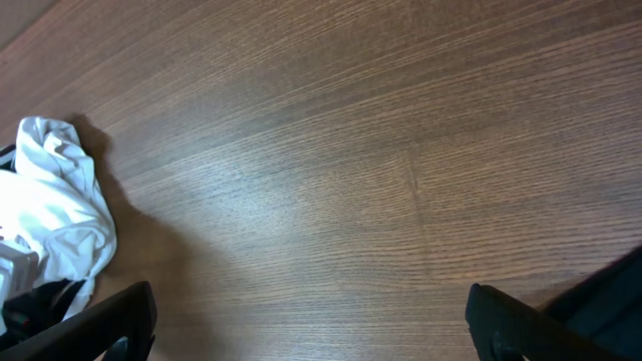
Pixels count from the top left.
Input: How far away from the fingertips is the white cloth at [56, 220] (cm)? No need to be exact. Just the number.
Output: 35
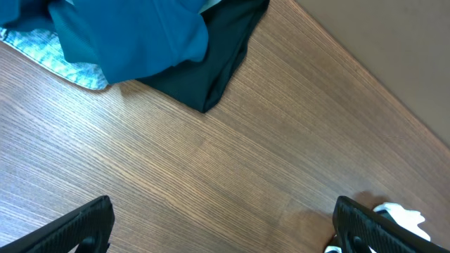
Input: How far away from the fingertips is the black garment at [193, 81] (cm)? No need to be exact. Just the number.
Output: 21
